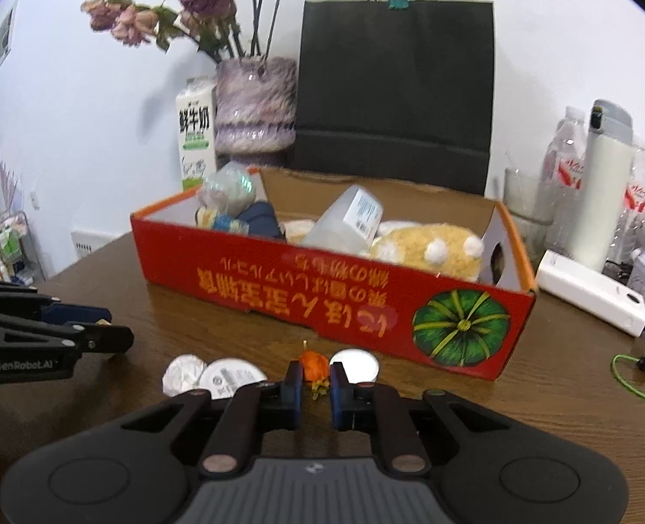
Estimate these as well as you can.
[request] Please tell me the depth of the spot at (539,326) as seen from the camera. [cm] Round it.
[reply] 24 cm, roughly.
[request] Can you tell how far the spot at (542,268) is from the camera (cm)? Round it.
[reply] I'd say 29 cm.
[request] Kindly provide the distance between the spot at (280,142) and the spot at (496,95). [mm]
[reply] Somewhere around 337 mm.
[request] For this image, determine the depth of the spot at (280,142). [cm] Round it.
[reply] Estimated at 44 cm.
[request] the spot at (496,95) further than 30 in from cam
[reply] no
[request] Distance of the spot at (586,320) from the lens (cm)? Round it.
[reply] 24 cm, roughly.
